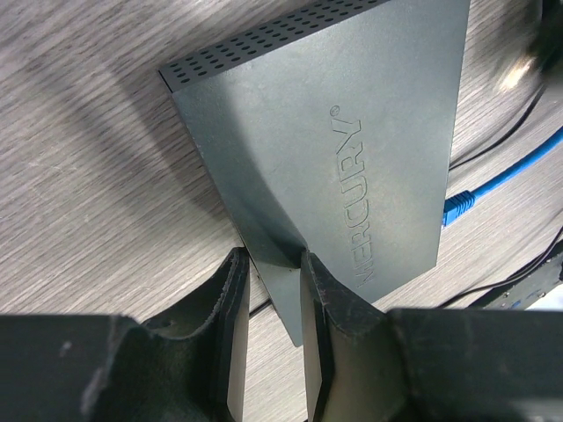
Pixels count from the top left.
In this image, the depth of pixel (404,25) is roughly 10 centimeters.
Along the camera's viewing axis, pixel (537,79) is 19 centimeters out.
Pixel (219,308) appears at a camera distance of 8 centimeters.
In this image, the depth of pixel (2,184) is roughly 10 centimeters.
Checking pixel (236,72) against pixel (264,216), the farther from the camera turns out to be pixel (264,216).
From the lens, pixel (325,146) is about 12 centimeters away.
